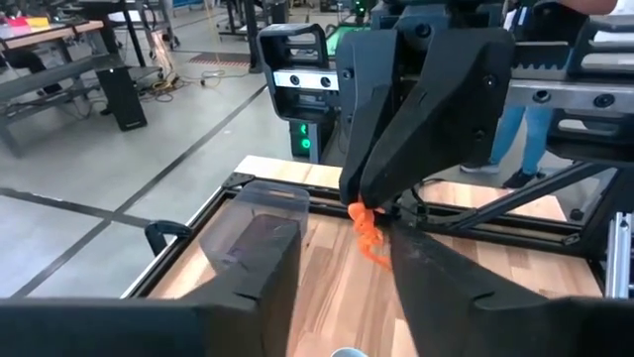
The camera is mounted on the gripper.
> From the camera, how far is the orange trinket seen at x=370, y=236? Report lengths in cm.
Roughly 11.2 cm.
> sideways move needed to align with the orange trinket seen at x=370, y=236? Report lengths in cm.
0.8 cm to the right.
